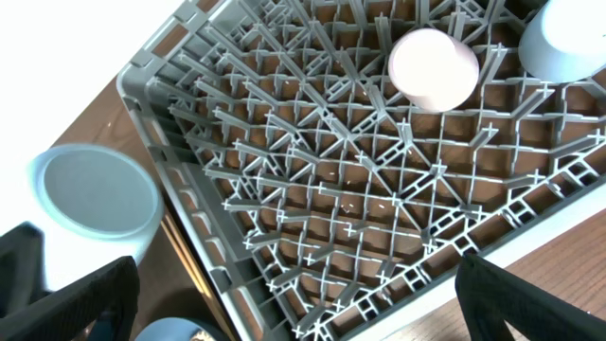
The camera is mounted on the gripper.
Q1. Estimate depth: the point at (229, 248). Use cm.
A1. 39.8 centimeters

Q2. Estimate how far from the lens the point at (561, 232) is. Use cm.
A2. 29.1 centimeters

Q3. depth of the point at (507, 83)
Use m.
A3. 0.332 meters

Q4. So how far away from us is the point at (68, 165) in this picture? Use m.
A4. 0.236 meters

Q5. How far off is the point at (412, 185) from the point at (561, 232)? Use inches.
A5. 5.6 inches

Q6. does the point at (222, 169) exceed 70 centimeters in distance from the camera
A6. no

